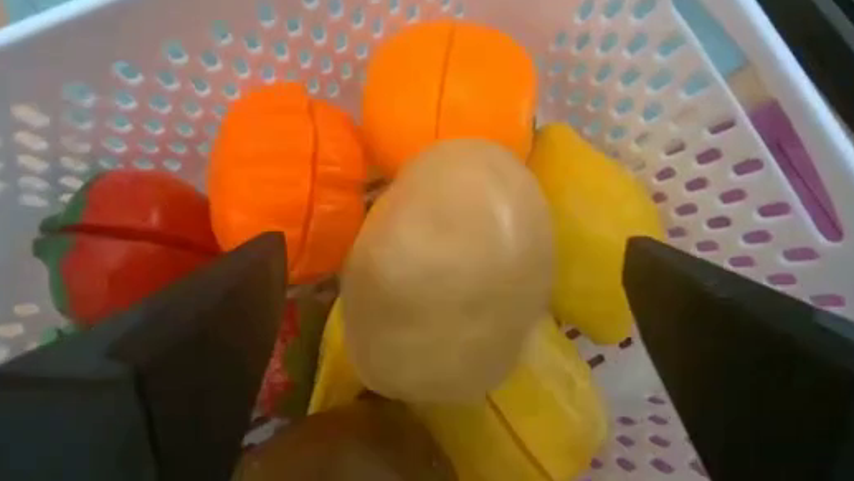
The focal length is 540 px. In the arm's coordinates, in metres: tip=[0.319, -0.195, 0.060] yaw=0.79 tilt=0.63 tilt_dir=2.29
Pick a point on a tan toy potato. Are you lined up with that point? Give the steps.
Tan toy potato: at (448, 268)
Going straight down, the gripper lands at: (455, 273)
Offset right in the picture ≈ -0.002 m
Offset up in the picture ≈ 0.001 m
Picture right, in the arm's axes = (cos(yaw), sin(yaw)) = (cos(0.79), sin(0.79)) = (0.704, 0.710)
Picture up, in the arm's axes = (-sin(yaw), cos(yaw)) = (-0.710, 0.704)
Move = offset right × picture right + offset up × picture up = -0.002 × (0.704, 0.710) + 0.001 × (-0.710, 0.704) = (-0.002, -0.001) m
New position = tip + move = (0.319, -0.195) + (-0.002, -0.001) = (0.317, -0.196) m
Length of the move = √((-0.002)² + (-0.001)²) = 0.002 m
Lined up (within 0.02 m)? 0.002 < 0.02, so yes
